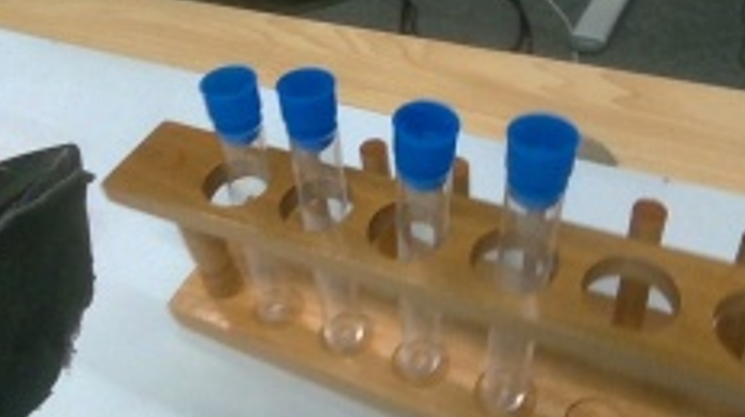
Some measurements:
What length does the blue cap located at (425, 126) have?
2.1 centimeters
